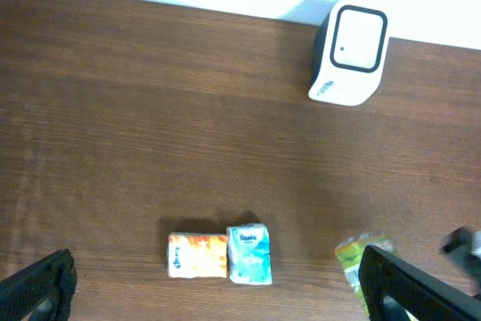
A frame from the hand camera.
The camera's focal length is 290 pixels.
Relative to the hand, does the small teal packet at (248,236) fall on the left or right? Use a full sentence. To line up with the small teal packet at (248,236), the gripper must shift right.
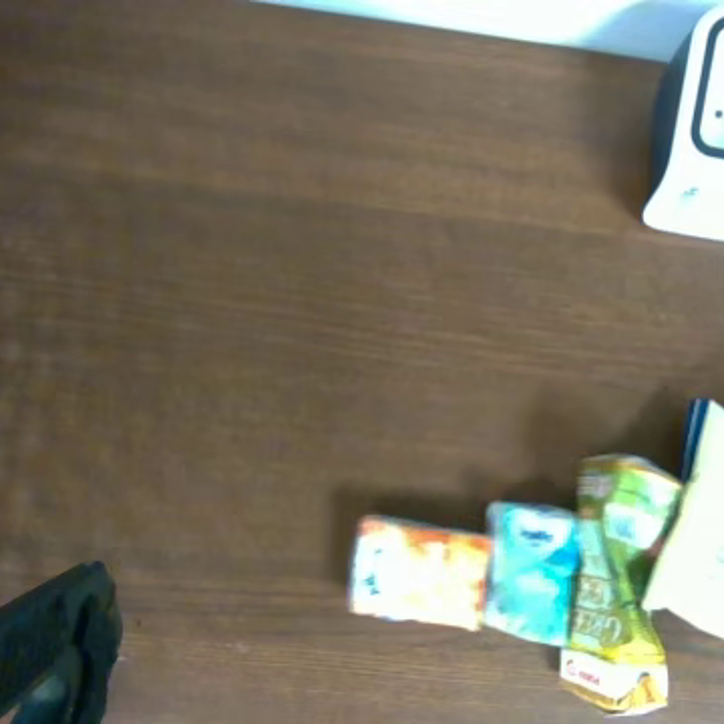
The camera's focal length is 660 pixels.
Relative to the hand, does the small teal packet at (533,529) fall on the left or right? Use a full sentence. To line up with the small teal packet at (533,529), the gripper must shift right.
